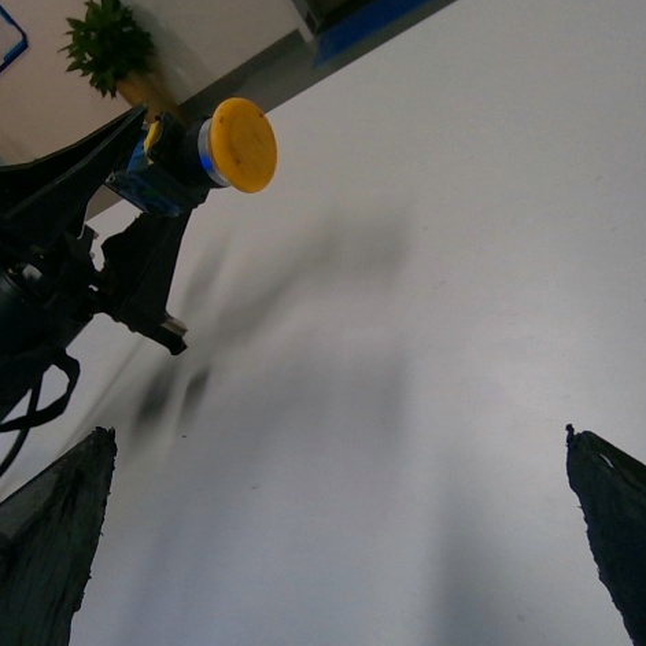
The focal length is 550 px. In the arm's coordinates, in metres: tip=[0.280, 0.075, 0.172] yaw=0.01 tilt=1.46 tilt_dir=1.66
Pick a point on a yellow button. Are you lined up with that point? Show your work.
Yellow button: at (220, 148)
Spot straight below the gripper: (526, 638)
Offset right in the image ≈ -0.025 m
Offset up in the image ≈ 0.140 m
Image right, in the arm's axes = (cos(yaw), sin(yaw)) = (cos(0.01), sin(0.01)) = (1.000, 0.010)
Image up, in the arm's axes = (-sin(yaw), cos(yaw)) = (-0.010, 1.000)
Move = offset right × image right + offset up × image up = -0.025 × (1.000, 0.010) + 0.140 × (-0.010, 1.000) = (-0.026, 0.140) m
Target = tip + move = (0.280, 0.075) + (-0.026, 0.140) = (0.254, 0.215) m
Distance to move = √((-0.026)² + 0.140²) = 0.142 m
Lined up (within 0.02 m)? 0.142 ≥ 0.02, so no
